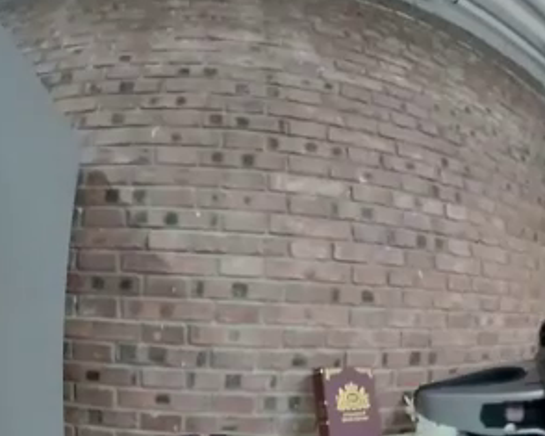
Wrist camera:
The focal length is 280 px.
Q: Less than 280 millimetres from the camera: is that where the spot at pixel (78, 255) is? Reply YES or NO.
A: NO
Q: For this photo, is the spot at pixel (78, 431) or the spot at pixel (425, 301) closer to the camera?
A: The spot at pixel (78, 431)
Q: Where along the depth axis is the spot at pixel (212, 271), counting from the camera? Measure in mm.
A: 676 millimetres
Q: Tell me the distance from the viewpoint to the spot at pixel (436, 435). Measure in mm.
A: 552 millimetres
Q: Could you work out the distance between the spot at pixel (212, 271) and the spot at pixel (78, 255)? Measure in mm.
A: 354 millimetres
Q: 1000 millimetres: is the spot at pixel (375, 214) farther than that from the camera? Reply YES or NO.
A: NO
